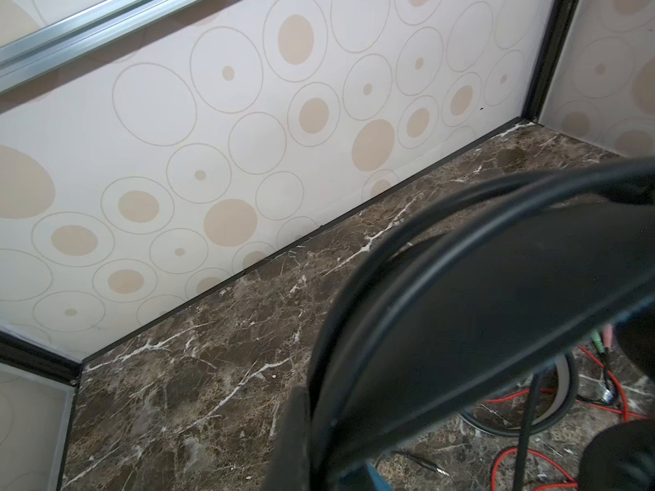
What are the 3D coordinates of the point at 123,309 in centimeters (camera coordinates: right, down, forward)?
(-41.8, 12.3, 54.4)

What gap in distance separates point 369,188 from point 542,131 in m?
0.40

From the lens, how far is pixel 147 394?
1.521 feet

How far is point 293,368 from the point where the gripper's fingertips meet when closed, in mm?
371

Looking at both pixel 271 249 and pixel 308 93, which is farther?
pixel 271 249

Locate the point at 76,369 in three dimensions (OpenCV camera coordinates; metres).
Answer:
(-0.528, 0.244, 0.553)

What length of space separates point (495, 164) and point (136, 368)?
2.683 ft

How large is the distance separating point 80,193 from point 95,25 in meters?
0.22

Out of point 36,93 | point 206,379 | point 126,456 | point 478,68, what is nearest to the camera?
point 126,456

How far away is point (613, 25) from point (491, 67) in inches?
7.54

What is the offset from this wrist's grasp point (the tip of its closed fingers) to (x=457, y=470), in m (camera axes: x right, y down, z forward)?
(0.154, 0.192, 0.230)

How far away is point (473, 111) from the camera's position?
65.1 cm

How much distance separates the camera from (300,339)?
46.3 cm

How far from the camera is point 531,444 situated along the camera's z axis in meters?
0.32

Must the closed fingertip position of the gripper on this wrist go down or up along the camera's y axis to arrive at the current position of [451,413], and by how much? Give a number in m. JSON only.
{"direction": "up", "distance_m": 0.019}

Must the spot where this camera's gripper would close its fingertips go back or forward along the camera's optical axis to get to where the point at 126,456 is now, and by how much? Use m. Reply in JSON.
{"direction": "back", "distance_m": 0.031}

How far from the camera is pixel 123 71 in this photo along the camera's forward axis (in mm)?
341

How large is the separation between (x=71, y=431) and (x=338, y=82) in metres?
0.73

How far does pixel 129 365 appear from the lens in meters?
0.51

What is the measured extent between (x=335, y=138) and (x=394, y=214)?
0.19 metres

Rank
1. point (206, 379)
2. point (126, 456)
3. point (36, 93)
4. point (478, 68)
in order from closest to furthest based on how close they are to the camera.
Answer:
1. point (126, 456)
2. point (36, 93)
3. point (206, 379)
4. point (478, 68)

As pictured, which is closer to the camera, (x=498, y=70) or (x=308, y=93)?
(x=308, y=93)

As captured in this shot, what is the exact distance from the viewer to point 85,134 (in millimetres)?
360

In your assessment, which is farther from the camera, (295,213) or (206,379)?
(295,213)

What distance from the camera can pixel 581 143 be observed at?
0.58 metres

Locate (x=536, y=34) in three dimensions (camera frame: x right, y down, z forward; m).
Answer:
(0.439, -0.416, 0.598)

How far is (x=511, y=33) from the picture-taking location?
1.871ft
